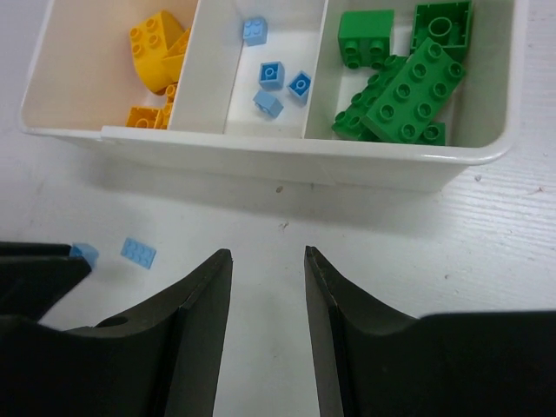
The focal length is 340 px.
- Ranked by vertical place in the image, with rank 1 nearest the top edge, which of the blue lego at pixel (137, 252) or the light-blue lego at pixel (271, 74) has the lower-numbered rank?
- the light-blue lego
- To swap the places of the blue lego at pixel (137, 252) and the green brick at pixel (400, 115), which way in the image must the blue lego at pixel (137, 252) move, right or left?
- right
- After turning this image a quarter turn clockwise, is the green brick at pixel (400, 115) above or below the blue lego at pixel (137, 252)?
- below
